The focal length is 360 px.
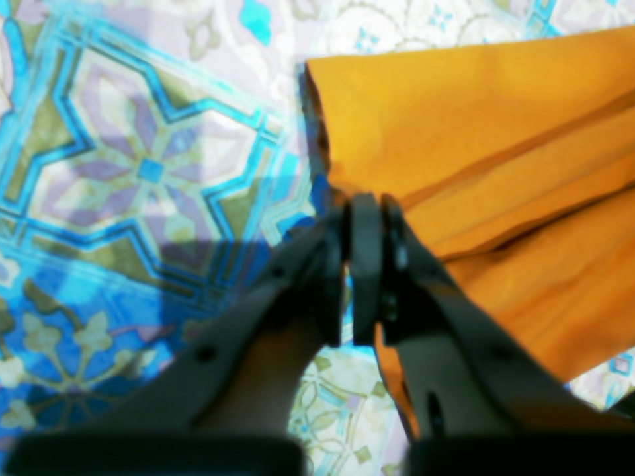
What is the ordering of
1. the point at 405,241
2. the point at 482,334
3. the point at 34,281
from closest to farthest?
the point at 482,334 → the point at 405,241 → the point at 34,281

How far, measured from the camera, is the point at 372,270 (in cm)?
9.2

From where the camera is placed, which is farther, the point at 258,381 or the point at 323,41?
the point at 323,41

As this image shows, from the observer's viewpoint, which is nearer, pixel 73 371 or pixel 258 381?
pixel 258 381

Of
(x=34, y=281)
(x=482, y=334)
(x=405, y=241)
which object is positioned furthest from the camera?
(x=34, y=281)

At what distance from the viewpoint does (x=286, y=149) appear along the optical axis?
0.519ft

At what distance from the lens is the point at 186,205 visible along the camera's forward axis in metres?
0.158

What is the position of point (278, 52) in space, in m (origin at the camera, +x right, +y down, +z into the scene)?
(-0.015, -0.077, 0.153)

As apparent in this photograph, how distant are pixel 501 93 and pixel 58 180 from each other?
0.191 meters

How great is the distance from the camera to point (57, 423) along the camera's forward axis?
0.157 meters

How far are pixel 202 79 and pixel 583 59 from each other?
0.594 feet

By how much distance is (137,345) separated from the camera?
0.159 m

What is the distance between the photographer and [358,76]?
0.150 metres

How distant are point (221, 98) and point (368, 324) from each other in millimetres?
111

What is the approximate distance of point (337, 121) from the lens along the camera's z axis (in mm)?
150

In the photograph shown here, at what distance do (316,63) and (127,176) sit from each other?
8.9cm

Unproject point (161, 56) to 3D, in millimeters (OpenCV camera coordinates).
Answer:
(-60, -71, 149)

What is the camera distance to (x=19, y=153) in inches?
5.81

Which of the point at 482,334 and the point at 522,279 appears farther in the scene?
the point at 522,279

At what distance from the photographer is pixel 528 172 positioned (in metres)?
0.163

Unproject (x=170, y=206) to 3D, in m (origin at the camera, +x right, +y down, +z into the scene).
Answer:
(-0.060, -0.013, 0.157)

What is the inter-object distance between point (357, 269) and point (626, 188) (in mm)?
186

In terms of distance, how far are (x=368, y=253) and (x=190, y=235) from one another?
3.62 inches
